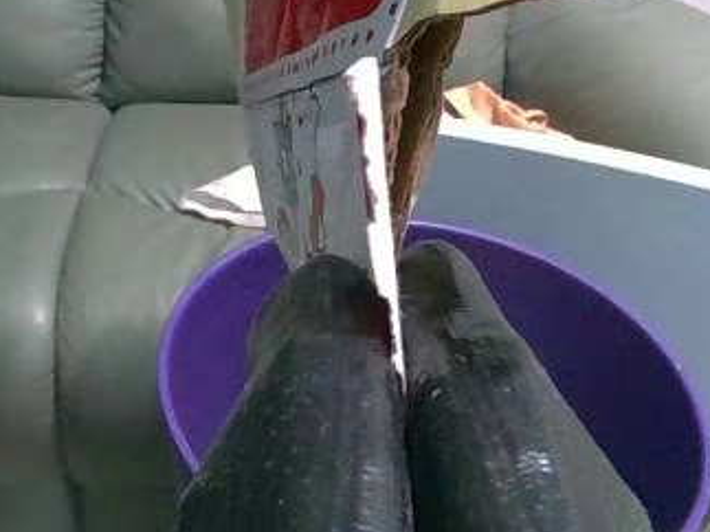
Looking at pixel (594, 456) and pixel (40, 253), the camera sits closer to pixel (594, 456).
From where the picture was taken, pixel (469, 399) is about 6.9 centimeters away.
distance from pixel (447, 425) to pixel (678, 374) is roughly 45.7 centimeters
